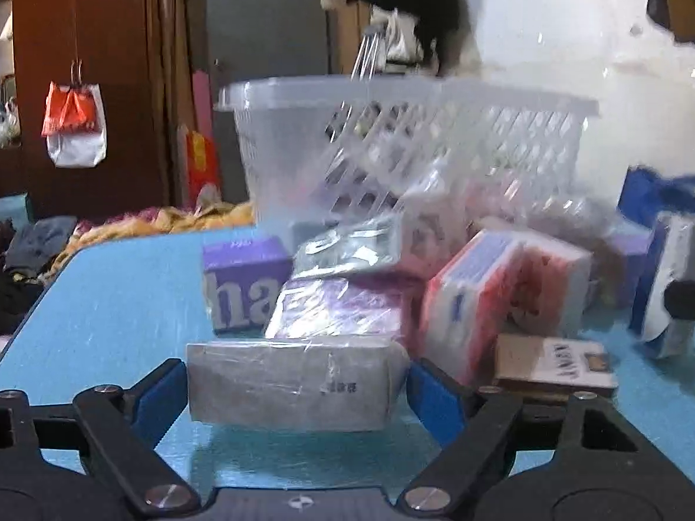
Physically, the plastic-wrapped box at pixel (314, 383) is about 0.07 m in length.
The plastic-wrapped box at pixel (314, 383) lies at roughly 0.14 m from the camera.
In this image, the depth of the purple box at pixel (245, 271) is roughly 0.23 m.
